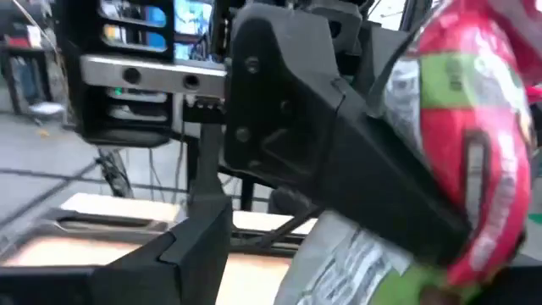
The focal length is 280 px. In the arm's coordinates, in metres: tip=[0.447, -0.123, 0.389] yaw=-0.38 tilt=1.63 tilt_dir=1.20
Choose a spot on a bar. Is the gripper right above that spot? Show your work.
Bar: at (466, 145)
Going straight down, the gripper lands at: (298, 203)
Error right in the picture ≈ 0.024 m
Error up in the picture ≈ -0.046 m, ignoring height (the point only appears above the landing spot because of the viewpoint)
Picture right, in the arm's axes = (cos(yaw), sin(yaw)) = (cos(-0.38), sin(-0.38)) = (0.929, -0.371)
Picture up, in the arm's axes = (-sin(yaw), cos(yaw)) = (0.371, 0.929)
Move = error right × picture right + error up × picture up = 0.024 × (0.929, -0.371) + (-0.046) × (0.371, 0.929) = (0.005, -0.052) m
Target = tip + move = (0.447, -0.123) + (0.005, -0.052) = (0.452, -0.175) m
Distance to move = √(0.005² + (-0.052)²) = 0.052 m
Lined up (within 0.02 m)? 0.052 ≥ 0.02, so no
